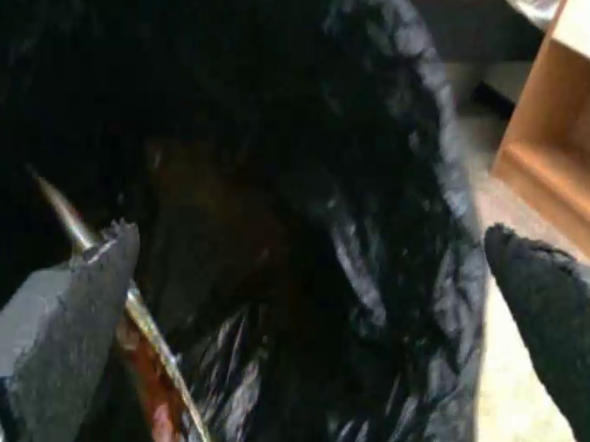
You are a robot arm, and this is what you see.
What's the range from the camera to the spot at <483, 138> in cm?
121.8 cm
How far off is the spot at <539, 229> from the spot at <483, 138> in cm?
32.8 cm
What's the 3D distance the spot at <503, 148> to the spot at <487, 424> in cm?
66.0 cm
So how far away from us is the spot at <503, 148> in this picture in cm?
108.1 cm
